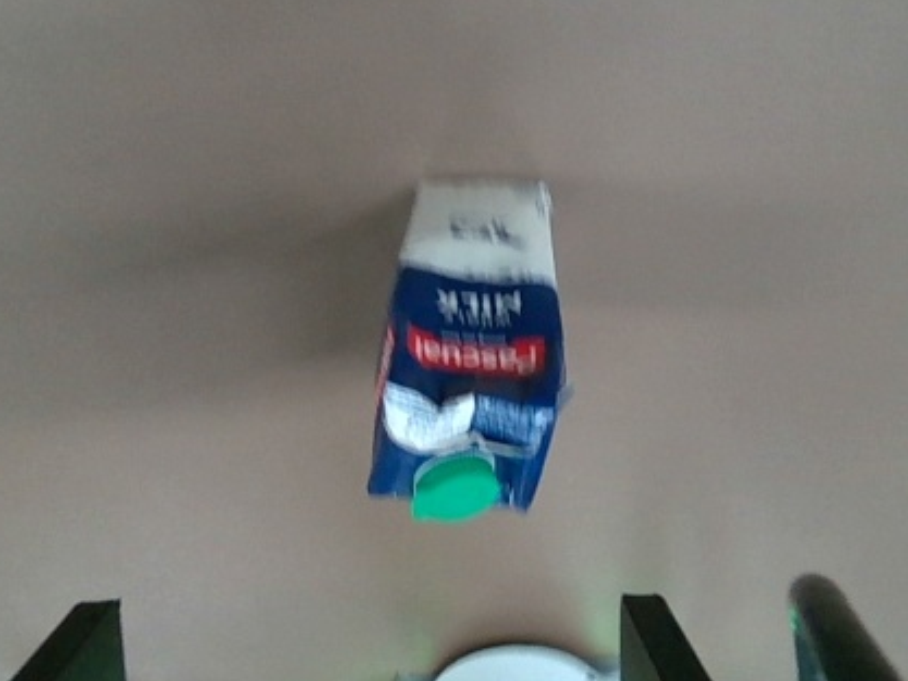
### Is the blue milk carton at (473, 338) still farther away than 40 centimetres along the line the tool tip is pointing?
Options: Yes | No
No

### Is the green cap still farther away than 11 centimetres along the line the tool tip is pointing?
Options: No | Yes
Yes

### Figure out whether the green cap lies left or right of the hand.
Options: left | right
right

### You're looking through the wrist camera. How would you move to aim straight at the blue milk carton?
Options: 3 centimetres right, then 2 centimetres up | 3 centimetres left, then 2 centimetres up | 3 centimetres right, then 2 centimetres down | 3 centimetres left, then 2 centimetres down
3 centimetres right, then 2 centimetres up

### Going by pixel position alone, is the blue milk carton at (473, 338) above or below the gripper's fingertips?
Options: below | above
above

